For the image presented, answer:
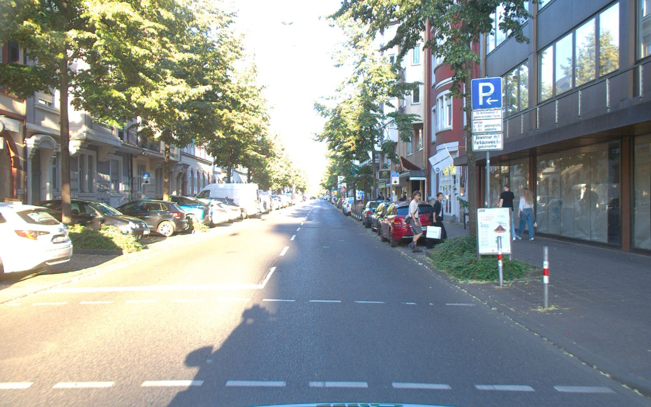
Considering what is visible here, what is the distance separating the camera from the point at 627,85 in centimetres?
1357

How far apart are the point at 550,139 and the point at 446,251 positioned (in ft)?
15.6

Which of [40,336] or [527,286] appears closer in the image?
[40,336]

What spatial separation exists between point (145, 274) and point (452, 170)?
22942mm

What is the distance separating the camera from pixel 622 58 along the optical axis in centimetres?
1372

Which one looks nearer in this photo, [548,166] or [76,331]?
[76,331]

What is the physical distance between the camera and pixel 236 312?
7.56 m

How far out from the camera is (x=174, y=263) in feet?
44.2

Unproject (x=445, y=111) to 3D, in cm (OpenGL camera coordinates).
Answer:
(650, 483, -3113)

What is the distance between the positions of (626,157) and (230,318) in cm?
1124

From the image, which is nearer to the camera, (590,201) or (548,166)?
(590,201)

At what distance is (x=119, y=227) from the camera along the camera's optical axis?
17033mm

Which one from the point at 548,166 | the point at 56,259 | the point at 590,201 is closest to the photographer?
the point at 56,259

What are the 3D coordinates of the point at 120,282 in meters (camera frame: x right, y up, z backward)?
(-4.01, -1.49, -10.44)

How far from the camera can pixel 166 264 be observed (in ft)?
44.2

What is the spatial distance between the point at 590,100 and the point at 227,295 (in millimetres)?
12036

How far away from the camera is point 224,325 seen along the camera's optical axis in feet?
22.2

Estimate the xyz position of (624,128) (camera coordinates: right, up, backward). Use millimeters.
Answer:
(6473, 1502, -12056)

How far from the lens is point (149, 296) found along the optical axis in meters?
8.78

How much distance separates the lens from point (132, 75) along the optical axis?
17.4m

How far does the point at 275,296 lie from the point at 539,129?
1082cm

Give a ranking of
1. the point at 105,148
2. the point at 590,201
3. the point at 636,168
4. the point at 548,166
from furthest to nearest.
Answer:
1. the point at 105,148
2. the point at 548,166
3. the point at 590,201
4. the point at 636,168

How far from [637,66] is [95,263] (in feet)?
42.5
